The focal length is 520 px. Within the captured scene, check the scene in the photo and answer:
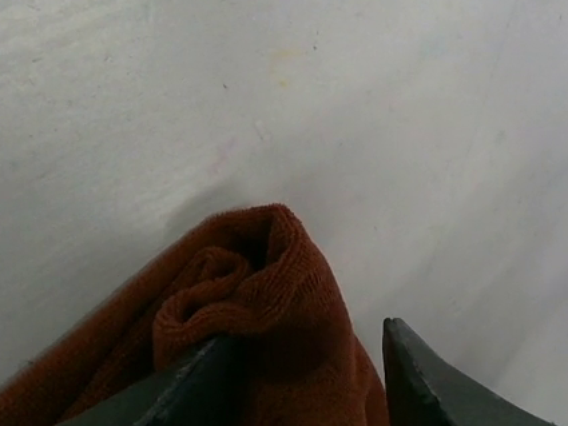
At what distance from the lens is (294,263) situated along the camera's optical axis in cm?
13.9

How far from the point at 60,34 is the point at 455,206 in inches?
6.44

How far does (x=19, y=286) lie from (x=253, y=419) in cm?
7.0

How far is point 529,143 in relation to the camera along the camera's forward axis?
25.3cm

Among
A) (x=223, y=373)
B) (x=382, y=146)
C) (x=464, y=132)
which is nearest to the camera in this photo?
(x=223, y=373)

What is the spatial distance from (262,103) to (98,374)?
0.089m

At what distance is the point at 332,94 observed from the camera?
177 mm

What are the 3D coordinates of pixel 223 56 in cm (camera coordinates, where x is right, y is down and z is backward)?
(-1.7, -4.4, -15.3)

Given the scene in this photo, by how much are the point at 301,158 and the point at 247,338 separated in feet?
0.208

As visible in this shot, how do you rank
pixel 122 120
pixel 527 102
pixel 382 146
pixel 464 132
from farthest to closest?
1. pixel 527 102
2. pixel 464 132
3. pixel 382 146
4. pixel 122 120

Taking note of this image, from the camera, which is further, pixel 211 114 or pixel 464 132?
pixel 464 132

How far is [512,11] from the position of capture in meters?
0.229

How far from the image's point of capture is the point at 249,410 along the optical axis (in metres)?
0.145

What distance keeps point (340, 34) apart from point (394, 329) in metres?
0.101

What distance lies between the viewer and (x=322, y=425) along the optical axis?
151 millimetres

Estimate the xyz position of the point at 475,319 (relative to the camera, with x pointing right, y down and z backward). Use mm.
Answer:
(94, 53, -247)

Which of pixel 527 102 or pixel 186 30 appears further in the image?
pixel 527 102

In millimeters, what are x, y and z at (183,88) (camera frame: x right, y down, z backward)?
(-27, -34, -147)

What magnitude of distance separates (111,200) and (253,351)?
5.4 cm

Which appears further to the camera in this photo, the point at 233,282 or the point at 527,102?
the point at 527,102

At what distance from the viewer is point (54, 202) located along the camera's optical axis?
0.133m

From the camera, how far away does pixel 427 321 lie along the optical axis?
225 millimetres

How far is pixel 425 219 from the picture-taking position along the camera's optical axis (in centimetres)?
21.4
